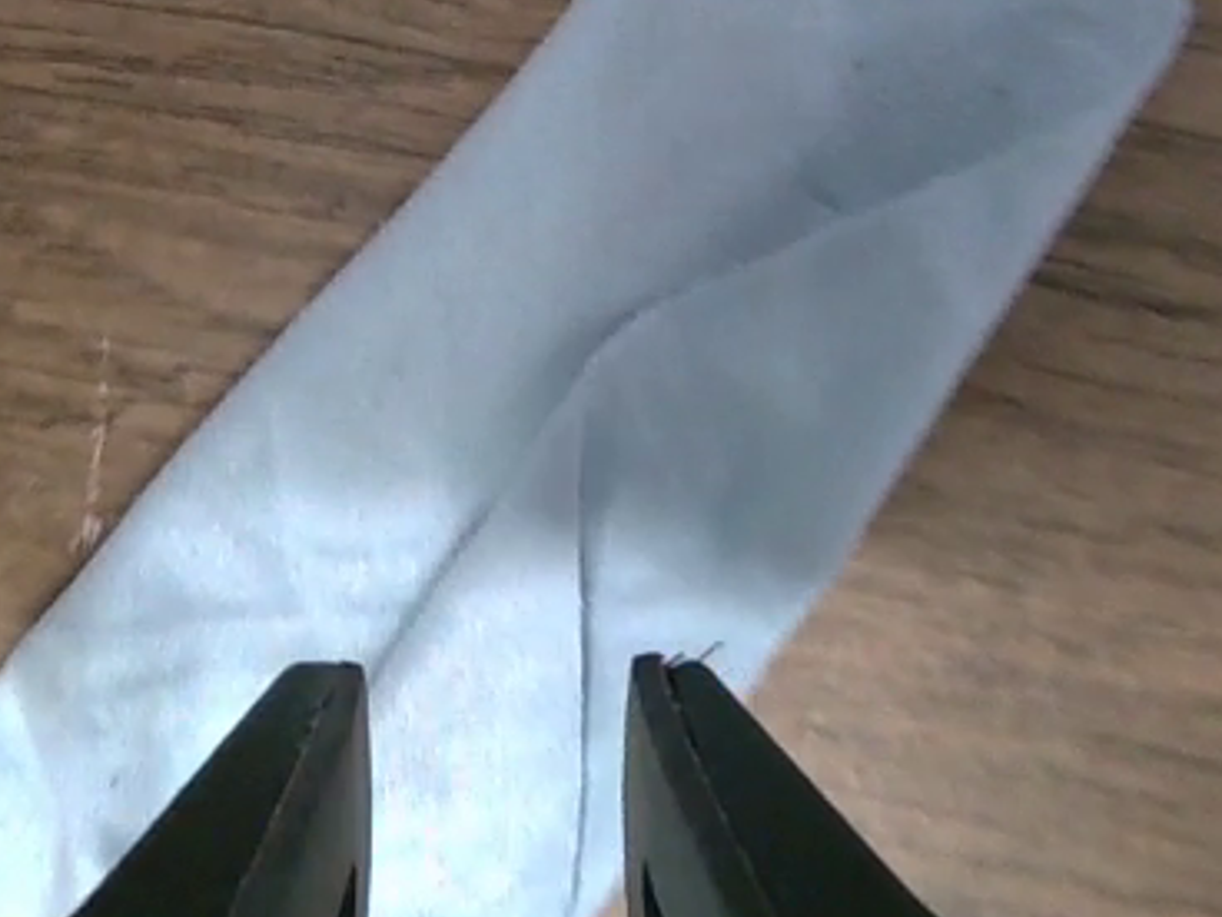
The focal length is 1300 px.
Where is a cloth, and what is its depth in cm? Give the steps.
Location: (606, 403)
Edge pixels: (324, 294), (795, 623)
Span in the image = sqrt((795 - 324)^2 + (623 - 294)^2) = 575 px
Physical span: about 5.5 cm
Depth = focal length * physical span / span in the image = 1300 * 5.5 / 575 = 12.4 cm
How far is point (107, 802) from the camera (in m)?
0.138
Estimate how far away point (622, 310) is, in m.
0.123
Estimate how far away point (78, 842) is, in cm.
13.9
